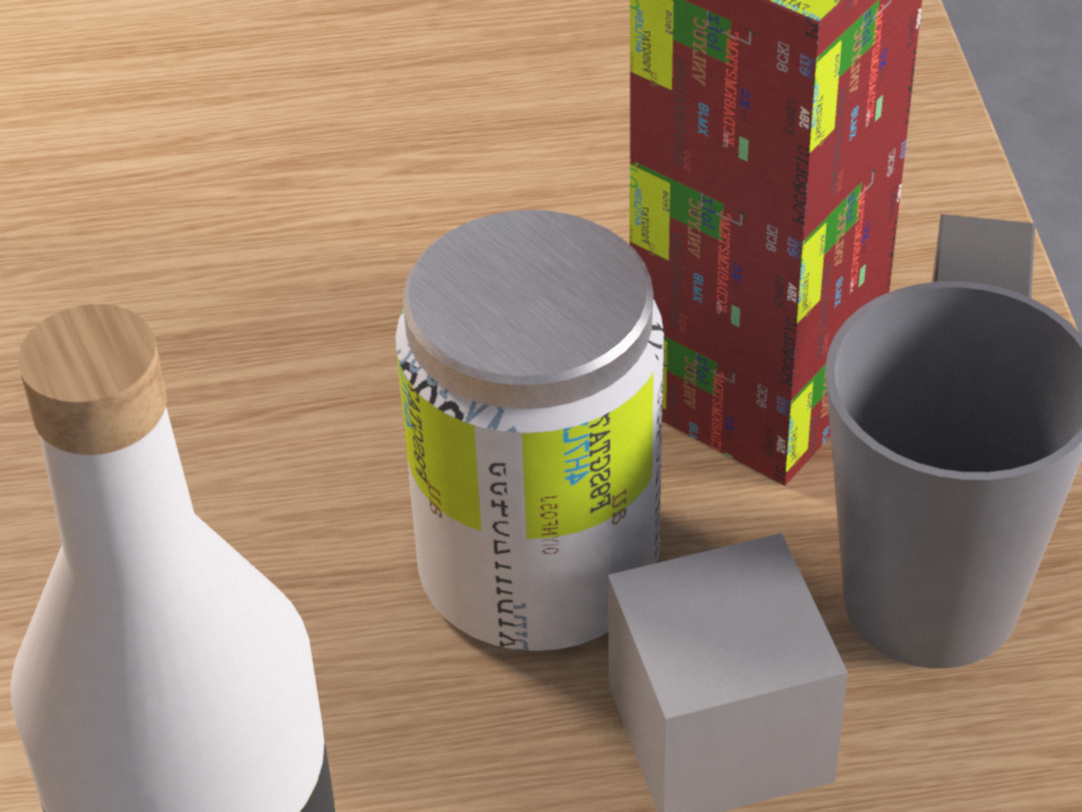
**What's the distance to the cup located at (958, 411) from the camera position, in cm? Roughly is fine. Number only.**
83

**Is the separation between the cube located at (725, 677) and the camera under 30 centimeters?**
no

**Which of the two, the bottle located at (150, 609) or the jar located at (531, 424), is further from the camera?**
jar

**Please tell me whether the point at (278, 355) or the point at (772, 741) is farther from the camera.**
point at (278, 355)

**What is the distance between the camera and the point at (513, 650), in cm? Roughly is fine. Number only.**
84

